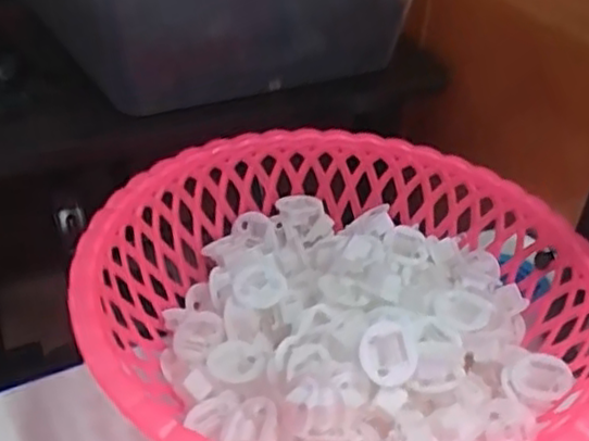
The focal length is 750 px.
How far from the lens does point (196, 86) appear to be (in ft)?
1.992

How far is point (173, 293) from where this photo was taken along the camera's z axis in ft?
1.612

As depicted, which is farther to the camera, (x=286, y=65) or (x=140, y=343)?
(x=286, y=65)

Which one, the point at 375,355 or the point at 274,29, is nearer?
the point at 375,355

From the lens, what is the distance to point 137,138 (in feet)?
1.771

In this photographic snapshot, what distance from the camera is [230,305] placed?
45.8 cm

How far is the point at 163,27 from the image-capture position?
564 millimetres

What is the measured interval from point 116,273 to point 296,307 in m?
0.108

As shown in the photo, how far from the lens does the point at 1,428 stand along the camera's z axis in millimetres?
443

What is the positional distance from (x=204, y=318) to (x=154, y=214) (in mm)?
79

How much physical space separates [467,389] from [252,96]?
31.0cm

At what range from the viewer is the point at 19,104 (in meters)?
0.530

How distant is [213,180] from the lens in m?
0.523

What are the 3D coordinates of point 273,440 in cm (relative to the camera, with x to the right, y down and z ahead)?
(-1.0, 10.9, 37.4)

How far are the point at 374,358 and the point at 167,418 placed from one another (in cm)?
11.3

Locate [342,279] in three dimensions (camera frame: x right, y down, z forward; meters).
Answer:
(0.030, 0.037, 0.461)

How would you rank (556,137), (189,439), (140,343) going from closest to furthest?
(189,439) < (140,343) < (556,137)

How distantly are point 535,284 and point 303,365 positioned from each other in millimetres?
192

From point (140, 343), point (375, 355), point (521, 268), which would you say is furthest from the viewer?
point (521, 268)

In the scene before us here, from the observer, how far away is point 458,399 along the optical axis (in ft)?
1.284

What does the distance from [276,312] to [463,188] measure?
0.580ft

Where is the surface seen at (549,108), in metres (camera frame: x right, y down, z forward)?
(0.201, -0.089, 0.575)

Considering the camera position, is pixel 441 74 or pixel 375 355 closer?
pixel 375 355
